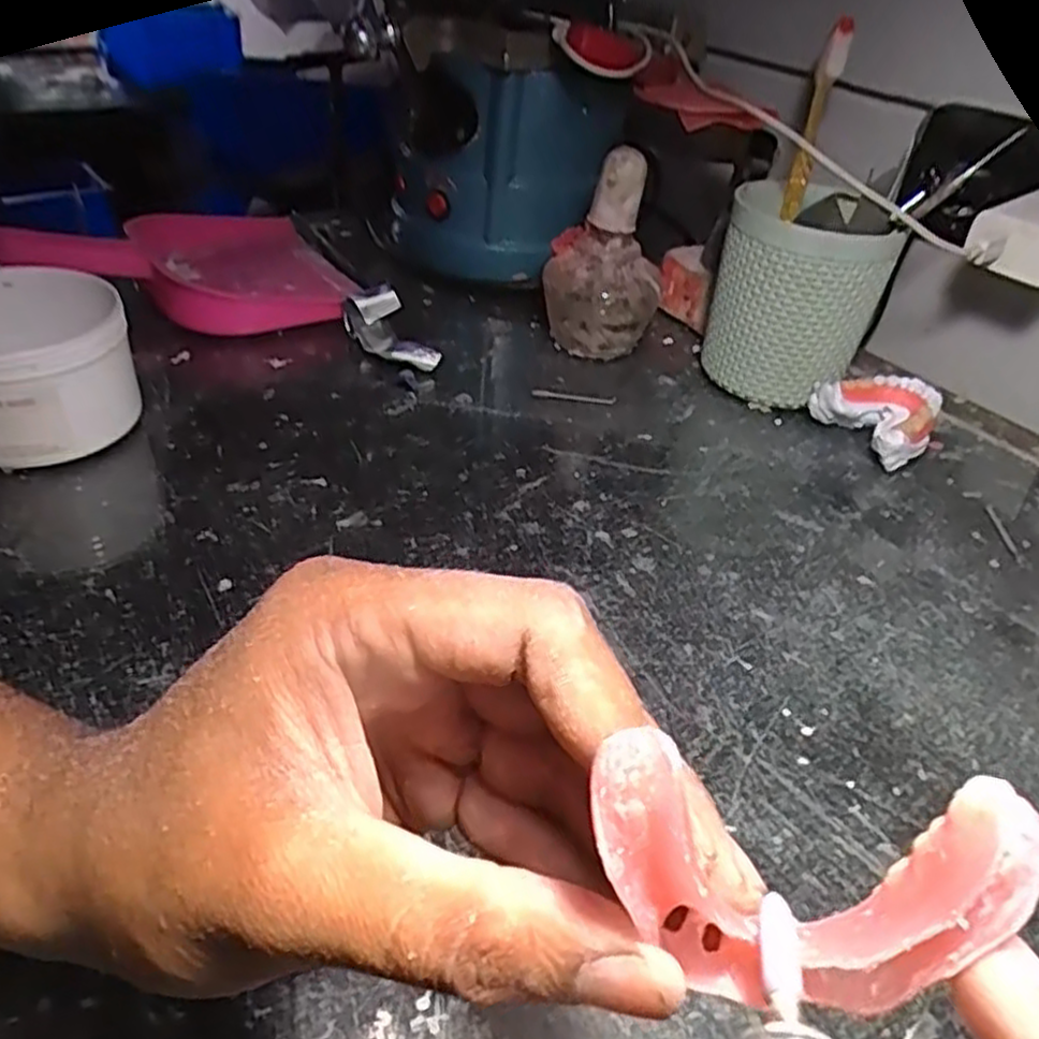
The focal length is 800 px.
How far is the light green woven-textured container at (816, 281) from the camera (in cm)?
46.9
